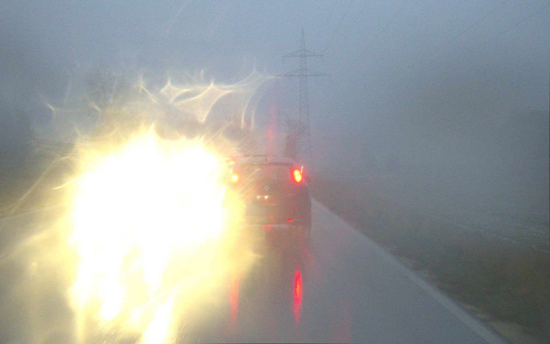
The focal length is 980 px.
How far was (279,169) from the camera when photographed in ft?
56.6

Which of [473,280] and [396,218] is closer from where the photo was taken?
[473,280]

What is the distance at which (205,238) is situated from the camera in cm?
1708

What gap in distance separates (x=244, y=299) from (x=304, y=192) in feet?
6.93

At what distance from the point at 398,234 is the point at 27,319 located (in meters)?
9.58

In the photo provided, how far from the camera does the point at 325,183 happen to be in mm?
17209

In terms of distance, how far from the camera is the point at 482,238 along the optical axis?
15.7 metres

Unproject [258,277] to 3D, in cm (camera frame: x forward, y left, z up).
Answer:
(1717, 26, -190)

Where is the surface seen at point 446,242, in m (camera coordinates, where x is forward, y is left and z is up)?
(15.83, -2.80, -1.18)

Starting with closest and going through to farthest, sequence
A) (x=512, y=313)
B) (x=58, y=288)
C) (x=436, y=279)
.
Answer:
(x=512, y=313)
(x=58, y=288)
(x=436, y=279)

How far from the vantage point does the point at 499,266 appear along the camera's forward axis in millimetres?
12443

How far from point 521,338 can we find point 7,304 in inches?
207

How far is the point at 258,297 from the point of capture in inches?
671

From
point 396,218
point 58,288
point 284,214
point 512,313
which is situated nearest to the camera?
point 512,313

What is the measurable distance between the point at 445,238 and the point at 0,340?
10460 mm

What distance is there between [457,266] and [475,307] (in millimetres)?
3102

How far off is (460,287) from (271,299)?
20.4 ft

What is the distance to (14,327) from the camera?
28.7 ft

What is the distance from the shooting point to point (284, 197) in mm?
17096

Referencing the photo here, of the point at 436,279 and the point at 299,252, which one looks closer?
the point at 436,279

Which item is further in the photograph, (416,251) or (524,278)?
(416,251)

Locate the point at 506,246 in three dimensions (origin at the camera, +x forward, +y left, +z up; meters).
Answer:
(14.35, -3.41, -1.13)

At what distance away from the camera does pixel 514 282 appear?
11.3 meters
